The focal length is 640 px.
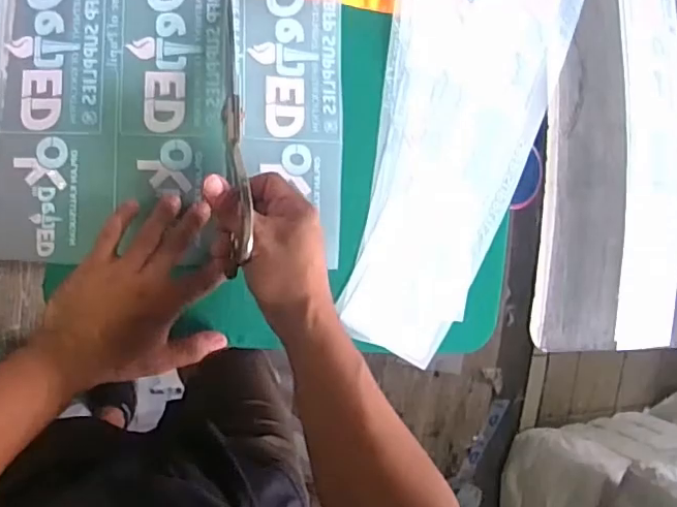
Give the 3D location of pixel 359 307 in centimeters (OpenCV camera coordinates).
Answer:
(1.9, 4.6, 55.2)

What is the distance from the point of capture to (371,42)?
0.532m

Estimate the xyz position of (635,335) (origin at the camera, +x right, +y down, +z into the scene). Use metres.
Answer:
(0.352, 0.096, 0.677)

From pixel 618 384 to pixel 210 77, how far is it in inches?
73.90

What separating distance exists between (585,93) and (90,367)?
1.779 ft

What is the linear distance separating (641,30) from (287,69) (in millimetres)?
442

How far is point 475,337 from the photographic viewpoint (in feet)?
1.976

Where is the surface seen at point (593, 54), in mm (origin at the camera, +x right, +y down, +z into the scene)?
(287, -200, 624)

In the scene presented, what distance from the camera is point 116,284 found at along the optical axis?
444 millimetres

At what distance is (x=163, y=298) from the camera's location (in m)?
0.463

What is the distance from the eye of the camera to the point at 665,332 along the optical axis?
0.693 m

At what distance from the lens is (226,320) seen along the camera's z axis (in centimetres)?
51.8

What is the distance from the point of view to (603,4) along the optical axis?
0.629 meters

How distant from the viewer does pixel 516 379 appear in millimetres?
1613

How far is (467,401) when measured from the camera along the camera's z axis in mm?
1571

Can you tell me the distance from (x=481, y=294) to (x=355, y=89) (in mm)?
222
